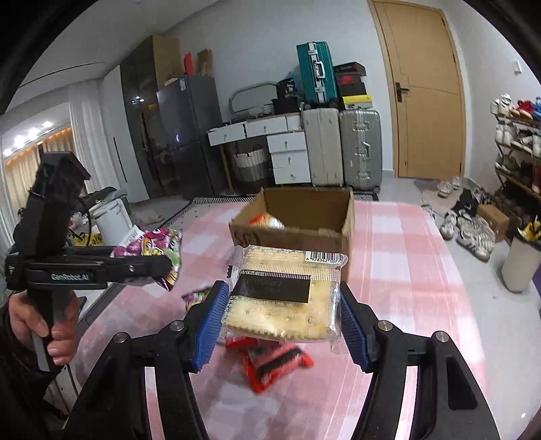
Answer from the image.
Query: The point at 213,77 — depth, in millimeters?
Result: 2133 millimeters
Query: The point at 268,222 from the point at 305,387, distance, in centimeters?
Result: 31.1 centimeters
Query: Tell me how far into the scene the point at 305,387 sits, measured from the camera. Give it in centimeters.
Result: 21.2 centimeters
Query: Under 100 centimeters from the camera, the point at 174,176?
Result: no
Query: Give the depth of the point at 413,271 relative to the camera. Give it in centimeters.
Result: 34.3 centimeters
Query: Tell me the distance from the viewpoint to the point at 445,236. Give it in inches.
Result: 45.1 inches
